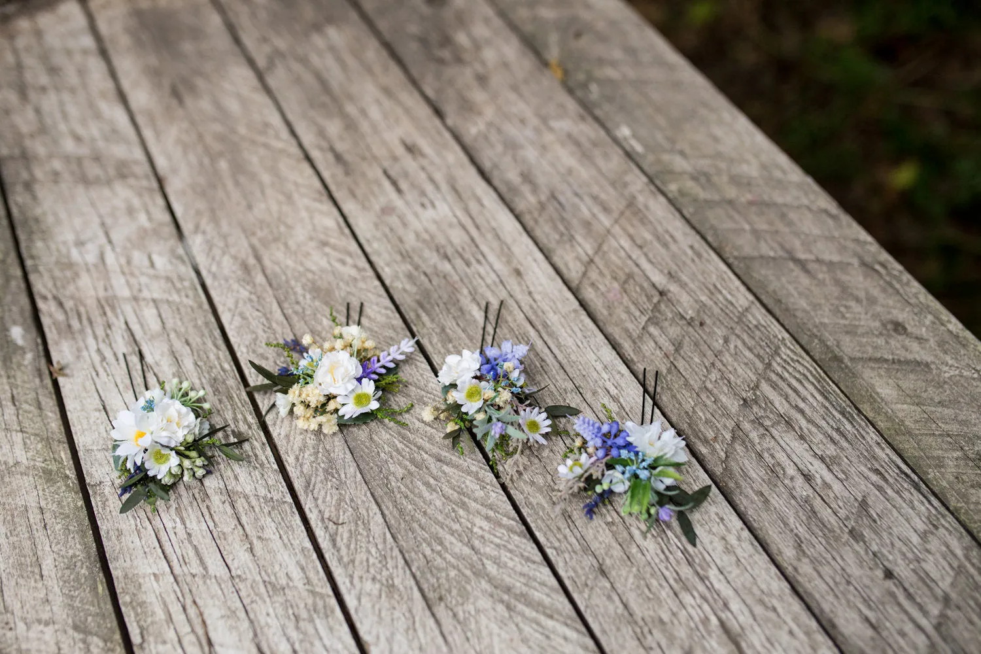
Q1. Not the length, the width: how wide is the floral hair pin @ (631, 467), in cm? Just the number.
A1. 6.9

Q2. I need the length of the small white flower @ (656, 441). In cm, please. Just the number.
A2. 3.3

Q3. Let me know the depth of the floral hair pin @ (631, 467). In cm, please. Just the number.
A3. 46.5

